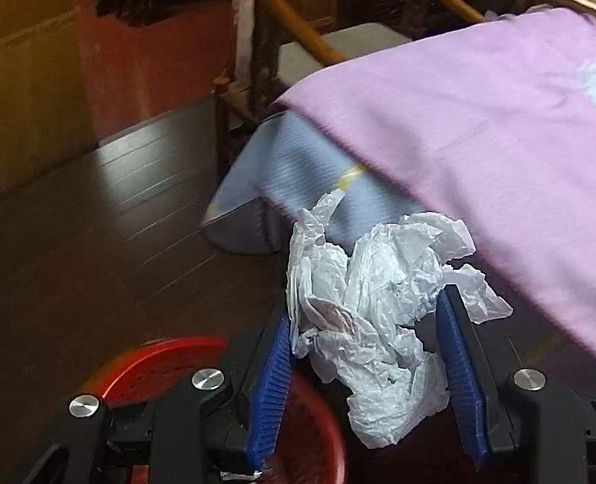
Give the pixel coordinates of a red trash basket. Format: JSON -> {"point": [300, 446]}
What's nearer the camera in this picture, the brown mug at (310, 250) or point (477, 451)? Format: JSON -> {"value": null}
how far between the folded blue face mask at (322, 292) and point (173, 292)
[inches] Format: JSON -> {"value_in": null}
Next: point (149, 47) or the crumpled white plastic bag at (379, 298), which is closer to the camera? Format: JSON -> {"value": "crumpled white plastic bag at (379, 298)"}
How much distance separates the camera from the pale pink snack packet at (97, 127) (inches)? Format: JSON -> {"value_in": null}
